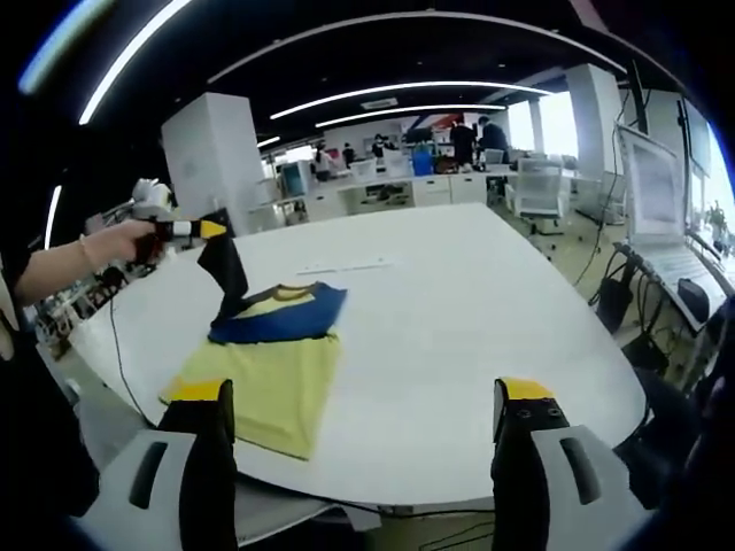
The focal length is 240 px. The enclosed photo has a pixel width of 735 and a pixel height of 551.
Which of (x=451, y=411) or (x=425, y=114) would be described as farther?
(x=425, y=114)

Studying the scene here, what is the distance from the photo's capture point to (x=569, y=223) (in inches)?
84.81

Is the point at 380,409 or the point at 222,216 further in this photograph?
the point at 222,216

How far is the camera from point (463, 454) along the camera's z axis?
0.691ft

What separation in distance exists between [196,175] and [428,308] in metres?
3.421

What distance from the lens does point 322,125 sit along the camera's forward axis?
606.9cm

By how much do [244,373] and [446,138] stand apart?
25.791 feet

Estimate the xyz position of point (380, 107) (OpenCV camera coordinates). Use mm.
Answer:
(500, -4622, 5488)

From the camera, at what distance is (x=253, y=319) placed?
54.5 cm

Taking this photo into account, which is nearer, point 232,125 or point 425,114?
point 232,125

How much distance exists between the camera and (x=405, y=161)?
2.369 metres

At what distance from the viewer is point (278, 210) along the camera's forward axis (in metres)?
3.724

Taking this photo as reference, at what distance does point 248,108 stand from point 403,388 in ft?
13.727

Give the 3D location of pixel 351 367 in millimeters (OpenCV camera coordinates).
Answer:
(-17, 150, 378)

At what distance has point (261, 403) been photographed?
1.074 ft

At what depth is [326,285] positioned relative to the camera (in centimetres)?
62.8

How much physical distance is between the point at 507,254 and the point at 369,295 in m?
0.407

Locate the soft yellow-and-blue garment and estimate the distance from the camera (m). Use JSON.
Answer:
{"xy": [267, 355], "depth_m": 0.428}

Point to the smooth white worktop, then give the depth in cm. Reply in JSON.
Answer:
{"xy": [482, 321], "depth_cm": 40.2}
